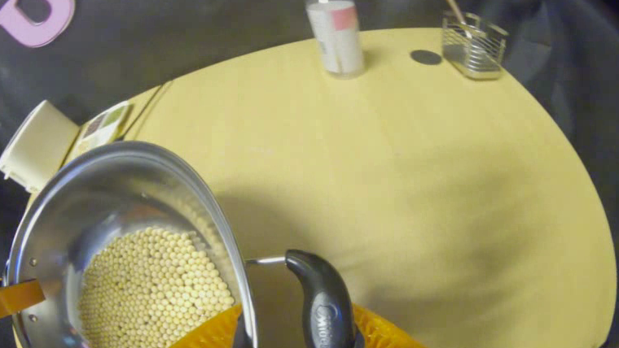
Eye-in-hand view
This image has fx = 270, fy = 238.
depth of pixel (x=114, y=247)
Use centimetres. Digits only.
20.2

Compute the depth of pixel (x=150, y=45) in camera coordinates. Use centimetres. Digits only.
40.3

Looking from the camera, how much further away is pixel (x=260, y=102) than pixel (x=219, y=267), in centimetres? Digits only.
19.7

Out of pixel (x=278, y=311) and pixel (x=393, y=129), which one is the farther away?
pixel (x=393, y=129)

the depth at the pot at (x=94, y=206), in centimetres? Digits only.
18.9

